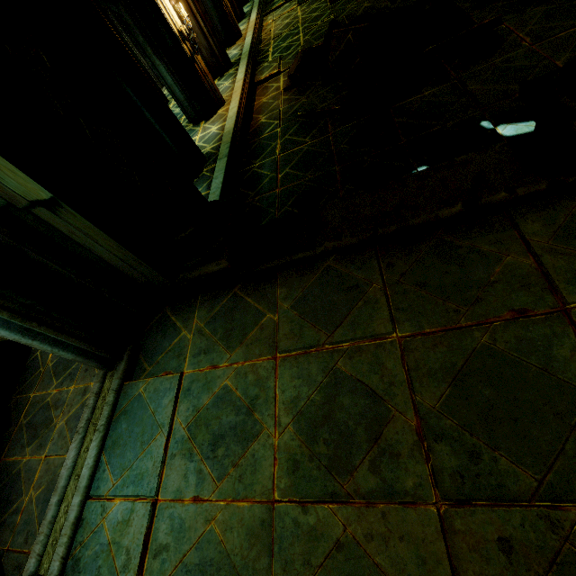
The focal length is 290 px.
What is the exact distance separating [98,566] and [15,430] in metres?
3.54

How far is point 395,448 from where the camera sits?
1.97 metres

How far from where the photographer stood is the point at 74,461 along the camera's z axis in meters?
2.96

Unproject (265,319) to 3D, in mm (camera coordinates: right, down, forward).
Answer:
(-230, 324, 3010)

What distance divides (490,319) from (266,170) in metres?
5.04

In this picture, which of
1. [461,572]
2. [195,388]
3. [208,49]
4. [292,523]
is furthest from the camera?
[208,49]

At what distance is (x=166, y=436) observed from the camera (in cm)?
272

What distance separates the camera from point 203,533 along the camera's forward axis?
2.18m

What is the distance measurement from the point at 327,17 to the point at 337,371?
11832 millimetres

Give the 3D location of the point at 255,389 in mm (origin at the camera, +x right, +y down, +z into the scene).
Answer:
(-301, 927, 2637)

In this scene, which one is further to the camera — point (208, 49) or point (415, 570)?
point (208, 49)

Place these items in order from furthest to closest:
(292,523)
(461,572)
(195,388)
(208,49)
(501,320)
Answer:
(208,49) → (195,388) → (501,320) → (292,523) → (461,572)

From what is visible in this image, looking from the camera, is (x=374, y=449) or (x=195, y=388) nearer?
(x=374, y=449)

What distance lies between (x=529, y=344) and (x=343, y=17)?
1048cm

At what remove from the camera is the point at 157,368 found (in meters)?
3.31

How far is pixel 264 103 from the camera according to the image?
8047 millimetres

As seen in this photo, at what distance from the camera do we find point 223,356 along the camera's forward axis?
9.77 feet

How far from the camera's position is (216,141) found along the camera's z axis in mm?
7258

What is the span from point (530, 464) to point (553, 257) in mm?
1460

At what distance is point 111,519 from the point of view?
8.21ft

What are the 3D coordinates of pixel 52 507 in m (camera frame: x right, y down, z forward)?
(-2.27, 2.11, 2.78)

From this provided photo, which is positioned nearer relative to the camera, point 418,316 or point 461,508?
point 461,508

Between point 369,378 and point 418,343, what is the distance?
482 mm
